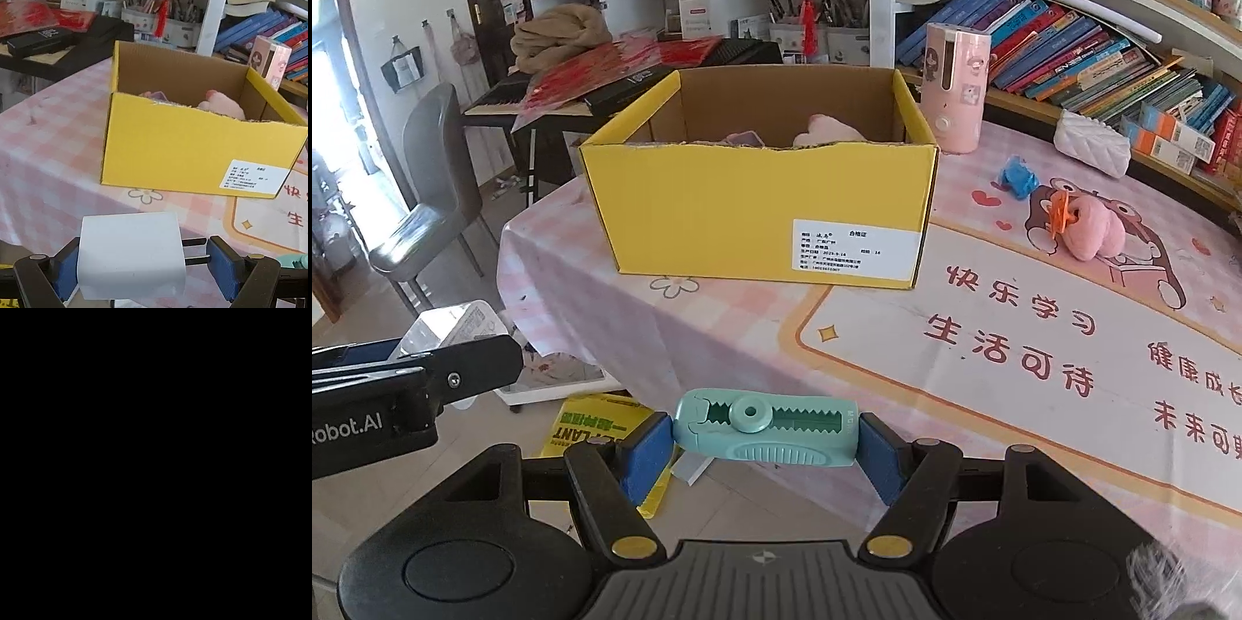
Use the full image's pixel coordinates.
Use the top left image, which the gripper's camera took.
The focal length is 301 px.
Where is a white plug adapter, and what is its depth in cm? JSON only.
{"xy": [130, 261], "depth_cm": 12.4}
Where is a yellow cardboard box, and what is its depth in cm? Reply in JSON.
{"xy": [188, 150], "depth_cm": 32.7}
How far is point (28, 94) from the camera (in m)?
1.142
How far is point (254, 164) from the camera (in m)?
0.348
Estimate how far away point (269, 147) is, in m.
0.333
